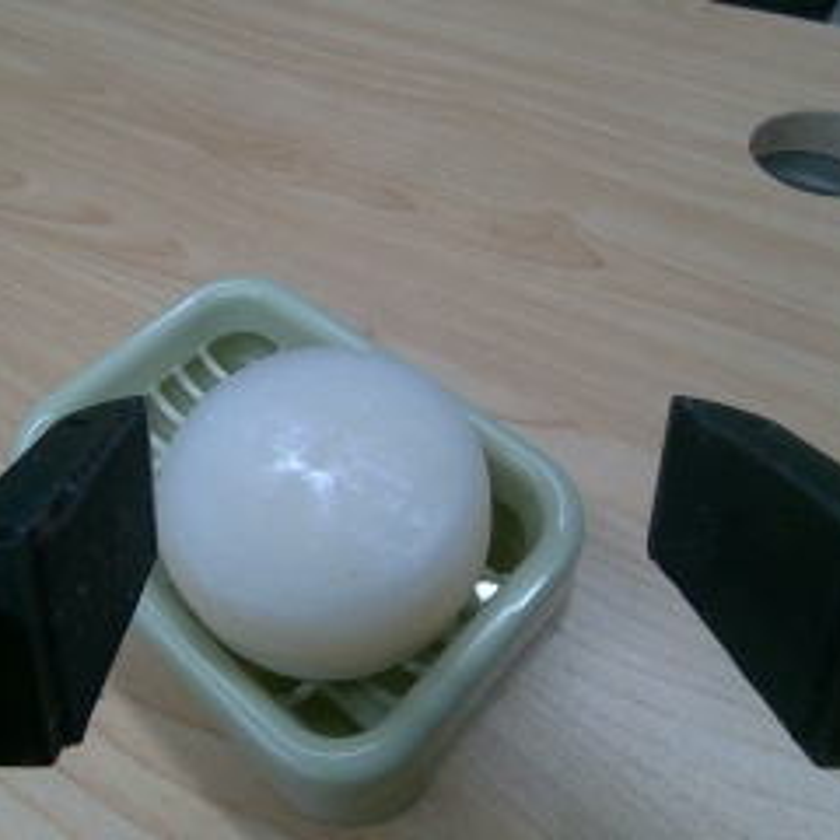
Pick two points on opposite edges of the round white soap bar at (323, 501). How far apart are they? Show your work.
Physical size ≈ 6.5 cm
Edges: (323, 348), (323, 677)
Apparent size = 677 - 348 = 329 px
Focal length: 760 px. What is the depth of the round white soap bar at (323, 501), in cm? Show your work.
Distance = focal length × physical size / apparent size = 760 × 6.5 / 329 = 15.0 cm
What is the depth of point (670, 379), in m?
0.21
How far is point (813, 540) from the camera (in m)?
0.07
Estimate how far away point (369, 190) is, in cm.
27.5
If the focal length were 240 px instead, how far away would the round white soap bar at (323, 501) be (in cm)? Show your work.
Distance = focal length × physical size / apparent size = 240 × 6.5 / 329 = 4.7 cm
